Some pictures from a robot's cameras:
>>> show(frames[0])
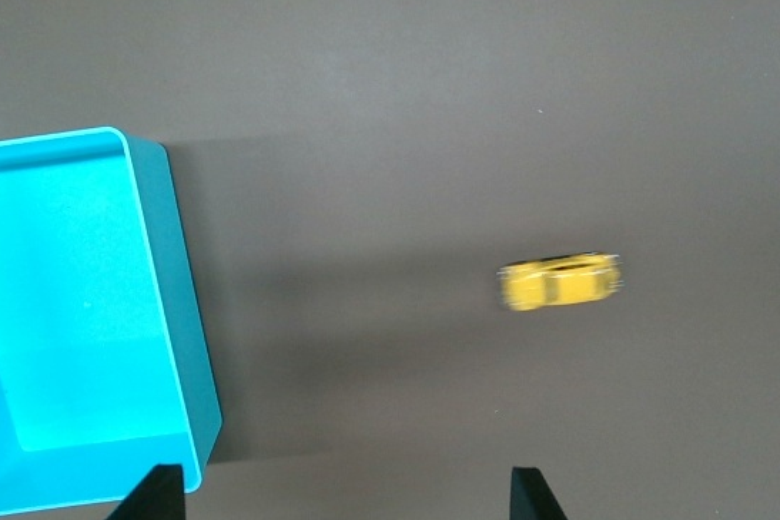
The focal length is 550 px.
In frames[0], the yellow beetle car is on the right.
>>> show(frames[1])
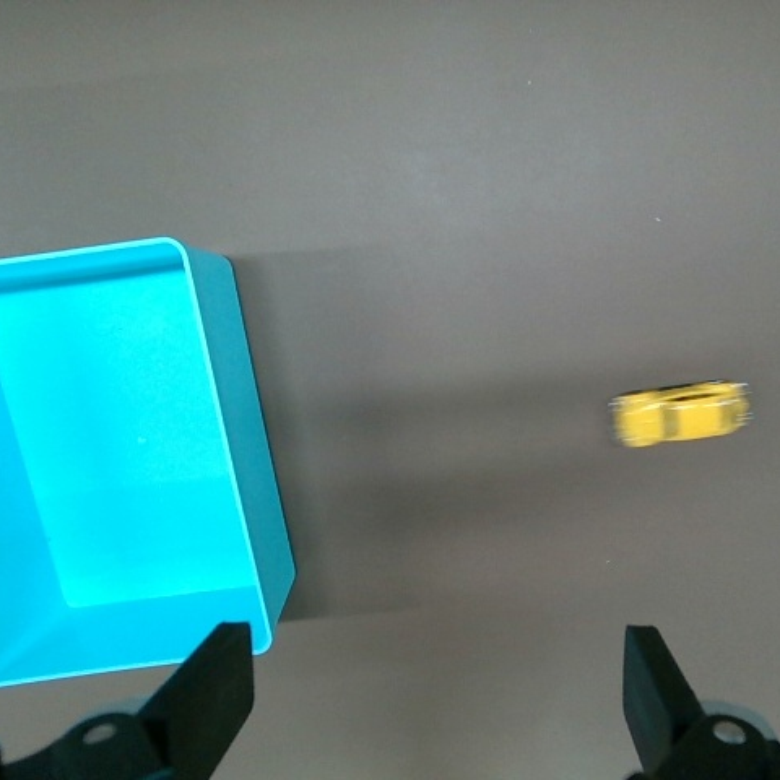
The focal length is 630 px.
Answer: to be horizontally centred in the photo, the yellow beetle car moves left.
